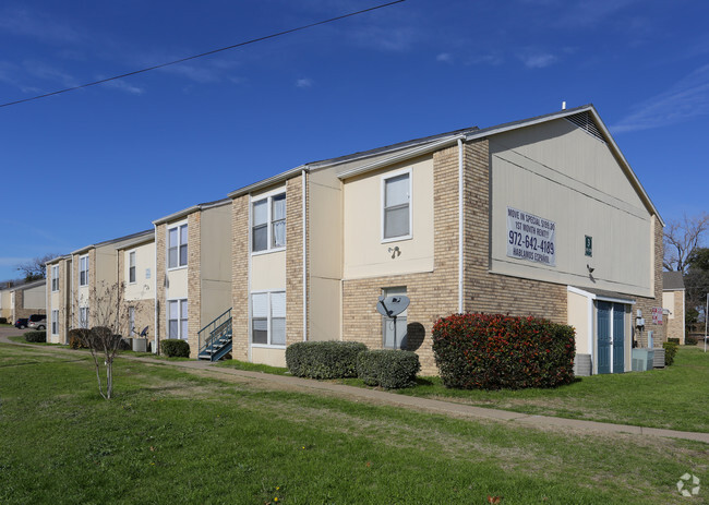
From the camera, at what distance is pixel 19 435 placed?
881cm

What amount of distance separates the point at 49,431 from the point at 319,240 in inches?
372

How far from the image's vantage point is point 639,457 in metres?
7.04

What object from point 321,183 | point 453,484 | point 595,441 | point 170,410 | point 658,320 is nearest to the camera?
point 453,484

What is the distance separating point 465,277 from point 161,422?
7.66 m

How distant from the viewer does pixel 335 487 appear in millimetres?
5941

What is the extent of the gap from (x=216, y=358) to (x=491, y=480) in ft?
52.5

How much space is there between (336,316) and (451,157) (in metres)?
5.85

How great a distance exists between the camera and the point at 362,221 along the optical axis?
56.3ft

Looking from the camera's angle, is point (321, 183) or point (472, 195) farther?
point (321, 183)

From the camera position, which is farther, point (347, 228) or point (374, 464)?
point (347, 228)

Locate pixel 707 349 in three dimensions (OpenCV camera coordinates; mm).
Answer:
(21849, 6011, 36844)

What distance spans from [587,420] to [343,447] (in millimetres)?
4608

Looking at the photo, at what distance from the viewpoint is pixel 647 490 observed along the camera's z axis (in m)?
5.81

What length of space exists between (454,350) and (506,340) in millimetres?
1131

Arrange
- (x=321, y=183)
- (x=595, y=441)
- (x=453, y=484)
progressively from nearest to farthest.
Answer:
(x=453, y=484) → (x=595, y=441) → (x=321, y=183)

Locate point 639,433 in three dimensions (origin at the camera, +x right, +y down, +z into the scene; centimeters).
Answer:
(410, 261, 856)

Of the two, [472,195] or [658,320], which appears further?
[658,320]

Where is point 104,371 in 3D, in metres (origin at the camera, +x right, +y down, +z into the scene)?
(-7.11, 3.38, 16.91)

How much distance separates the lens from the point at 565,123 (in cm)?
1870

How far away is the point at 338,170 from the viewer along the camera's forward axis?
1780 centimetres

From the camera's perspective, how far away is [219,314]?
2273 cm

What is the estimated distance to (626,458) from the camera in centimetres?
697
